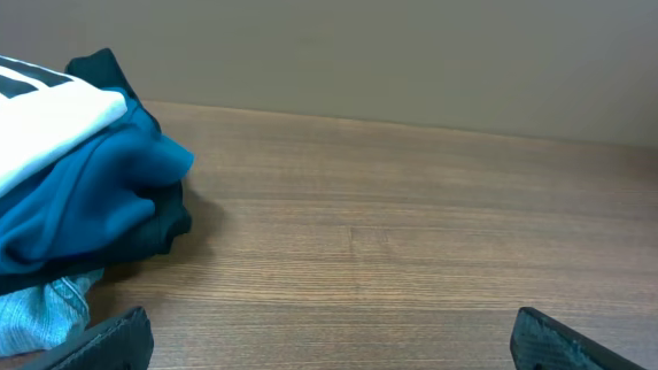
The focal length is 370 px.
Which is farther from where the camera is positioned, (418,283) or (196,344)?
(418,283)

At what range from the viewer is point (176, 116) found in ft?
1.81

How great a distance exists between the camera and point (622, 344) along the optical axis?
0.31 metres

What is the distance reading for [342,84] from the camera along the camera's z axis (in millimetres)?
592

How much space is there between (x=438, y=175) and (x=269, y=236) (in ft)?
0.85

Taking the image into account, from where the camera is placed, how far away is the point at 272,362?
256 millimetres

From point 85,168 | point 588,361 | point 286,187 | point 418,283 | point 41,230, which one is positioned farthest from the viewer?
point 286,187

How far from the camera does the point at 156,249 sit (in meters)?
0.28

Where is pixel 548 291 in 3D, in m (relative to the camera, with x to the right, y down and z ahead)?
(0.210, 0.102, 0.348)

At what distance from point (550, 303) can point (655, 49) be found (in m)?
0.52

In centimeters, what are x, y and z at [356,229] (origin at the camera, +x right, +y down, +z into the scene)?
(2.9, 4.6, 39.0)

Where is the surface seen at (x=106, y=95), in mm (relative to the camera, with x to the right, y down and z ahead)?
(-164, -65, 276)

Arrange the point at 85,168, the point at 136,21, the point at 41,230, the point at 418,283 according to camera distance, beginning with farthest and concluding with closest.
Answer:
the point at 136,21, the point at 418,283, the point at 85,168, the point at 41,230

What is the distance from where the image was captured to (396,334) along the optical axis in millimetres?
288

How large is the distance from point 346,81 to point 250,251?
13.67 inches

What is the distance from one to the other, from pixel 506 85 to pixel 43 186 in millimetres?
627

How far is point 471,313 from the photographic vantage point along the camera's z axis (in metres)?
0.31

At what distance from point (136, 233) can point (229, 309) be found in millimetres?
89

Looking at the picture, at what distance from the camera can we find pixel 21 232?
8.16 inches

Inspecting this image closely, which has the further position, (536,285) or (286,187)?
(286,187)

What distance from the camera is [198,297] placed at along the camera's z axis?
0.967 ft

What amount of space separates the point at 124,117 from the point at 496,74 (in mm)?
541

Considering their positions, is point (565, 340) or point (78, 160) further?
point (78, 160)
